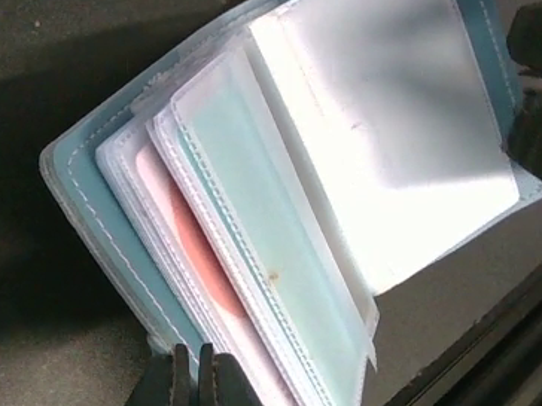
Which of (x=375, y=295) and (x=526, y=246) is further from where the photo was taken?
(x=526, y=246)

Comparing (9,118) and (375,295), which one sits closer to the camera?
(9,118)

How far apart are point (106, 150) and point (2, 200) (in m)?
0.04

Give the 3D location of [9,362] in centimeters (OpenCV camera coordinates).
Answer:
(-5.8, 3.5, 12.4)

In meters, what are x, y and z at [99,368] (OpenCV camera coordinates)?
(-0.042, 0.040, 0.138)

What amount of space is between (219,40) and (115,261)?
0.07 meters

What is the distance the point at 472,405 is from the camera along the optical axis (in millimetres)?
265

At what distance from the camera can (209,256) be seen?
11.5 centimetres

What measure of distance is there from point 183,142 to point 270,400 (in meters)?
0.06

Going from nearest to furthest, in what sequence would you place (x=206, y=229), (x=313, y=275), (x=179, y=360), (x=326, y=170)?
(x=179, y=360), (x=206, y=229), (x=313, y=275), (x=326, y=170)

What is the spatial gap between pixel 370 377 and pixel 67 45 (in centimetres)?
14.8

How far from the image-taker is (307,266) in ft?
0.47

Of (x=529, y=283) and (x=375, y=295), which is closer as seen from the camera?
(x=375, y=295)

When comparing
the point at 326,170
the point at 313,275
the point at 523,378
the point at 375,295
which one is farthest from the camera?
the point at 523,378

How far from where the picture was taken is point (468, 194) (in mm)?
194

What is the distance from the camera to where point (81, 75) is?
134 mm

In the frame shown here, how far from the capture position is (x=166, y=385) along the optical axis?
77 millimetres

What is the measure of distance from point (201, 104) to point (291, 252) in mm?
42

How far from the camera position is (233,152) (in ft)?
0.41

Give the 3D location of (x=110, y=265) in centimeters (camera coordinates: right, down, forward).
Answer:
(-3.0, 1.2, 10.6)

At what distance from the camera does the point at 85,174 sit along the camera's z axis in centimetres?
10.1

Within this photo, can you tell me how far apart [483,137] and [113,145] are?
129 mm

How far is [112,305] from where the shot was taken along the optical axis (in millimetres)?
141
